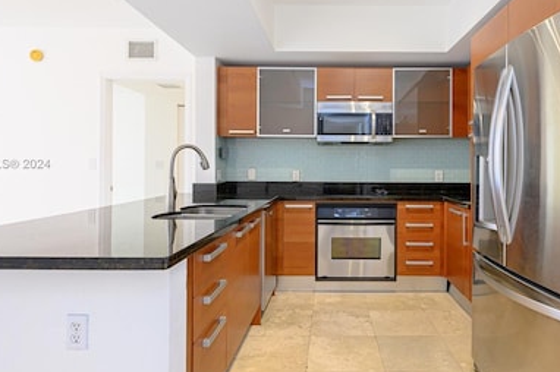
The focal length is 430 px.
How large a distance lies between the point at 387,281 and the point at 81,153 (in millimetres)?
3454

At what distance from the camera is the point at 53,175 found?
4929mm

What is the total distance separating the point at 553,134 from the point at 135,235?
5.27 feet

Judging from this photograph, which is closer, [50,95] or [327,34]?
[327,34]

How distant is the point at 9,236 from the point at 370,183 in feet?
11.6

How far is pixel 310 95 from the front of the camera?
14.1 feet

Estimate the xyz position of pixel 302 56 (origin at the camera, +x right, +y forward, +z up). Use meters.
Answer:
(0.24, 4.15, 1.27)

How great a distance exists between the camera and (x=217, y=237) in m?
1.97

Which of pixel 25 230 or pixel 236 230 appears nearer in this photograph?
pixel 25 230

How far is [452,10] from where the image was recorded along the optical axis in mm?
3599

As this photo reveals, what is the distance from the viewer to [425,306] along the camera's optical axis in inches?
143

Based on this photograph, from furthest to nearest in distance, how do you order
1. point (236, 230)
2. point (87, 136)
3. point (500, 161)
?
1. point (87, 136)
2. point (236, 230)
3. point (500, 161)

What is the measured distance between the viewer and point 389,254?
160 inches

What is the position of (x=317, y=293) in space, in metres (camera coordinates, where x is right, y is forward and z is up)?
(0.37, 4.11, -1.00)

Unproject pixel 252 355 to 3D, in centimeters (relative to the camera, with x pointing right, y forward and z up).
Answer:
(-15, 277, -104)

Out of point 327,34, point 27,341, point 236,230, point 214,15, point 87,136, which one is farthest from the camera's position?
point 87,136

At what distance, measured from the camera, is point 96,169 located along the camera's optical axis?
15.9 ft

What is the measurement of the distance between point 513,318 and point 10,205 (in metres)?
5.04

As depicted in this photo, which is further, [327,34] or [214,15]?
[327,34]

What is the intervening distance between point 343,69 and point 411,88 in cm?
71

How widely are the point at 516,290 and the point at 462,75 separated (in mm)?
2964

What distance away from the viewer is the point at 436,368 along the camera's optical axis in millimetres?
2488

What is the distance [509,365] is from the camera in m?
1.87
